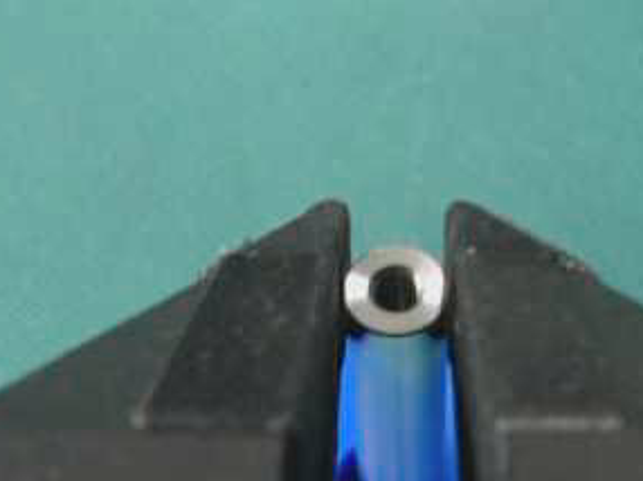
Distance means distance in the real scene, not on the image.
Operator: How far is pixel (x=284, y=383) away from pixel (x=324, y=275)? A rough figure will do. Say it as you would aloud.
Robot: Twenty-four millimetres
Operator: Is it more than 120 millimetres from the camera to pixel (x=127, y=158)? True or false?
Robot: True
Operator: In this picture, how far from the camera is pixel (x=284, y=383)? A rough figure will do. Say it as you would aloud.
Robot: One hundred six millimetres
